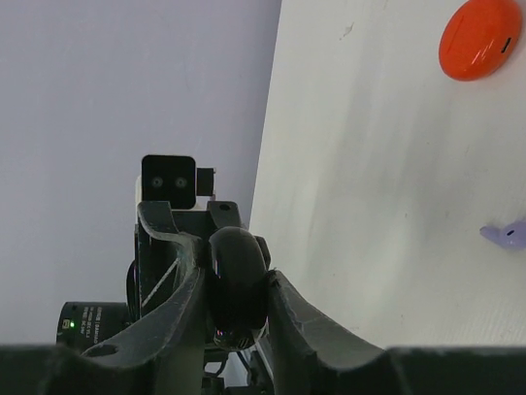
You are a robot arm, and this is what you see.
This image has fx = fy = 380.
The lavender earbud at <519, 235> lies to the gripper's right.
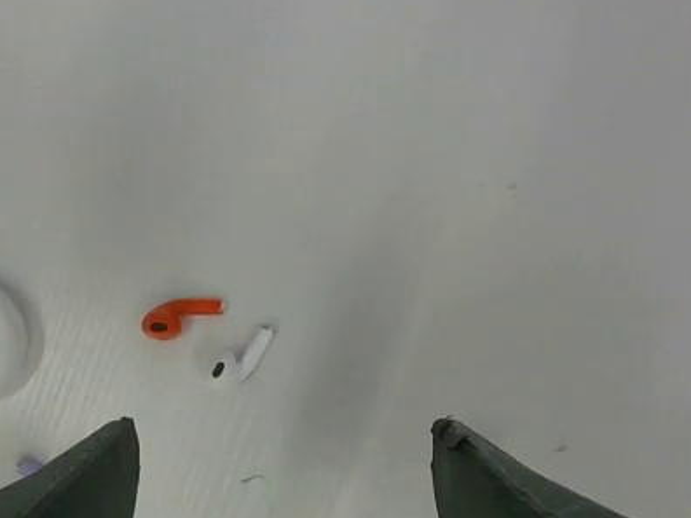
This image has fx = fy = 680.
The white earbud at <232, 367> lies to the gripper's left.
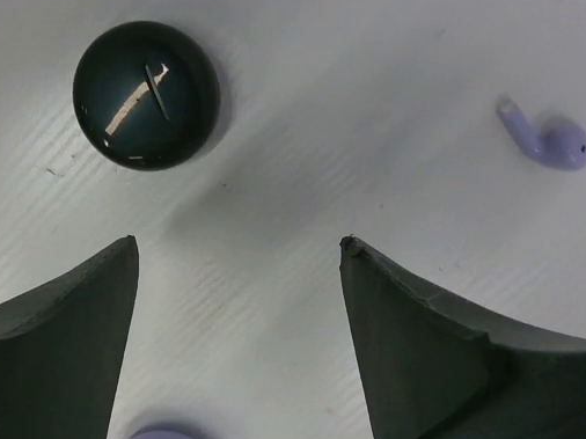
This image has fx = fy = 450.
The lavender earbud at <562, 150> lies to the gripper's right.
